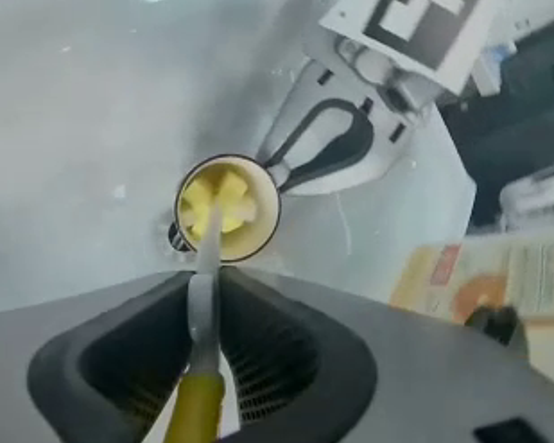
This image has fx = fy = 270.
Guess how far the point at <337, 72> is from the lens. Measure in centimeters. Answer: 17.1
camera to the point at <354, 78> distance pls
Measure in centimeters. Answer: 17.1
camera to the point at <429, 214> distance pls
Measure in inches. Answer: 12.6
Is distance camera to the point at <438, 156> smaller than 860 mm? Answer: yes
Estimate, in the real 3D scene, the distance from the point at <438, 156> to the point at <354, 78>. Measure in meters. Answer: 0.243
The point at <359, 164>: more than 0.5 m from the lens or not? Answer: no
